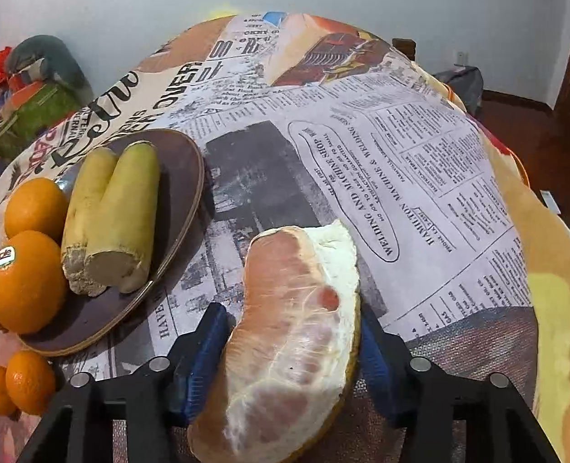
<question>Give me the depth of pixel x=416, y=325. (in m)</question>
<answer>0.120 meters</answer>
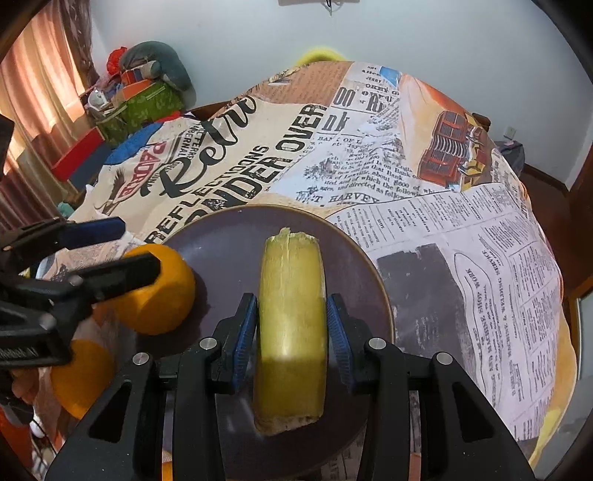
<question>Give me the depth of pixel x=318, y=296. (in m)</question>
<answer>0.119 meters</answer>
